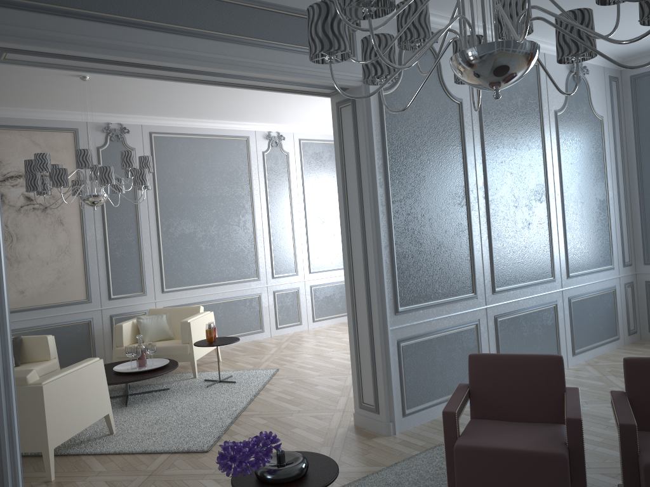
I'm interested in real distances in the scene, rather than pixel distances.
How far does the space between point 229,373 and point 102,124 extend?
3.01 metres

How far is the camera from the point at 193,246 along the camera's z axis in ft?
21.8

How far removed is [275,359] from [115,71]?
12.4 feet

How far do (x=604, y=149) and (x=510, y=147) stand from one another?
4.78 ft

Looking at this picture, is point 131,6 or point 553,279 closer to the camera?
point 131,6

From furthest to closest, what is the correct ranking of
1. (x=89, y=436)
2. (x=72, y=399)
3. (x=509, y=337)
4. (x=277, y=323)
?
(x=277, y=323) > (x=509, y=337) > (x=89, y=436) > (x=72, y=399)

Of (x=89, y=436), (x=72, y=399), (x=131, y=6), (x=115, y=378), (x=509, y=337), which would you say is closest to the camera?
(x=131, y=6)

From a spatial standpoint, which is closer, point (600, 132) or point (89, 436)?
point (89, 436)

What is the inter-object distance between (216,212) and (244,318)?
1.37 m

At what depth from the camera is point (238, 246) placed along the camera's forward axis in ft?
23.0

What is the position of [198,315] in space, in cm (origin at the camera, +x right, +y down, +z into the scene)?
(-127, 82, 566)

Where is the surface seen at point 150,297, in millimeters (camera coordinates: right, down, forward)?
(-1961, 712, 6312)

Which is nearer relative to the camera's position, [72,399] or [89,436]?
[72,399]

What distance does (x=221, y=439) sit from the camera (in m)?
3.67

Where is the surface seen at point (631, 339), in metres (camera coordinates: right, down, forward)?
(2.97, 1.02, 5.44)

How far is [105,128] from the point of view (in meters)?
6.07

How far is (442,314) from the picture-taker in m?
3.84

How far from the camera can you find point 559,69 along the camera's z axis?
16.0 ft

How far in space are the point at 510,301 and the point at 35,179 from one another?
3.79 m

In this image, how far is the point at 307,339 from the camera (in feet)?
22.6

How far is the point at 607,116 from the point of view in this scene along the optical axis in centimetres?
535

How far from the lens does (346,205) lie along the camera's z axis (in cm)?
368

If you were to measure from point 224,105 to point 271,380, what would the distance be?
9.69 ft
